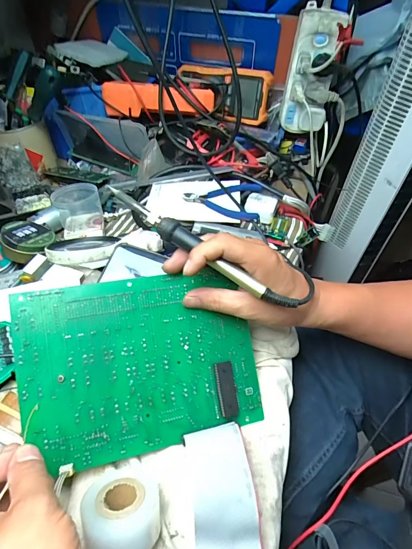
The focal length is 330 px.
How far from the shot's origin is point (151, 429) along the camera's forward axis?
1.000 ft

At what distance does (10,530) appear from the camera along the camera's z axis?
173mm

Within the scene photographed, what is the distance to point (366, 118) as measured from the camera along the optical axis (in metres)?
0.691

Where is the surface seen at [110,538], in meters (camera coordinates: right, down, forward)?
(-0.069, 0.190, 0.236)

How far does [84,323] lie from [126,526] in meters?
0.162

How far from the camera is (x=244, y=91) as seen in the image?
1.905 feet

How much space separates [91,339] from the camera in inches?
11.91

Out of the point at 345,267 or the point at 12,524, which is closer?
the point at 12,524

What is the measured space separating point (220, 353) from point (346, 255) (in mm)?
569

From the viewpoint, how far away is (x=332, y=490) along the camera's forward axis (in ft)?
1.265

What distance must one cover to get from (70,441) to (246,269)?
215mm

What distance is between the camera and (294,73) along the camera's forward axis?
1.832 ft

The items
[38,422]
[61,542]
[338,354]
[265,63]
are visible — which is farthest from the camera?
[265,63]

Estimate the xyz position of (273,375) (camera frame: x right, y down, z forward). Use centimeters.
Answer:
(7.2, 10.9, 35.7)

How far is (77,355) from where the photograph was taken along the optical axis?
0.975 feet

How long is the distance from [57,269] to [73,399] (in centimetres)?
17.3

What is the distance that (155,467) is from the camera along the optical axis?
302mm

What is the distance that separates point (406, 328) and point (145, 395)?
0.270 metres

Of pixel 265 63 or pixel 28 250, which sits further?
pixel 265 63

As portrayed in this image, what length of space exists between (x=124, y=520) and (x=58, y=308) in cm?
17.6

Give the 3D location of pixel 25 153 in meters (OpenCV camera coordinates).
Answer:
(-0.281, -0.187, 0.519)

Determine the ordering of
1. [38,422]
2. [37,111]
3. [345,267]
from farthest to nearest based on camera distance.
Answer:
[345,267]
[37,111]
[38,422]

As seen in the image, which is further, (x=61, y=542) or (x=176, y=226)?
(x=176, y=226)
